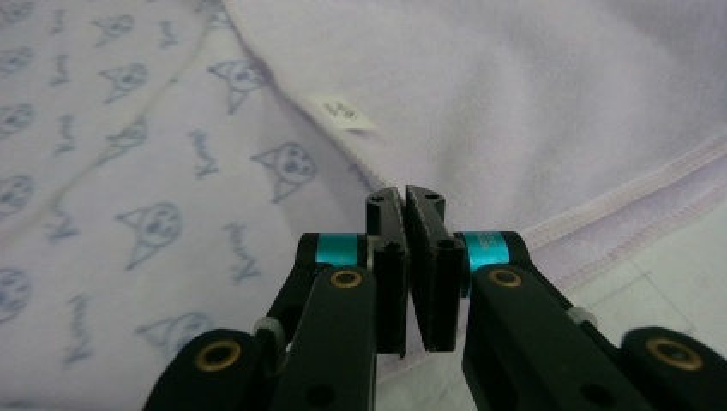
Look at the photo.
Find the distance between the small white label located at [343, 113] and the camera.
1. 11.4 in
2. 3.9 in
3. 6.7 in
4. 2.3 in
3
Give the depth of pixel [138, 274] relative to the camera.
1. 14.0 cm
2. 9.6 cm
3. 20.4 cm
1
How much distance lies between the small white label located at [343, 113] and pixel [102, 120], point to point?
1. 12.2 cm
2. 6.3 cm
1
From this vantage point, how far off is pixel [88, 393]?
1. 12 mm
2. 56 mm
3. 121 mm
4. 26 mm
3
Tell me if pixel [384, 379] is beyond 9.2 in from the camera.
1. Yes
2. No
2
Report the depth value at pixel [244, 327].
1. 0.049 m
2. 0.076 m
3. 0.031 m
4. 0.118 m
4
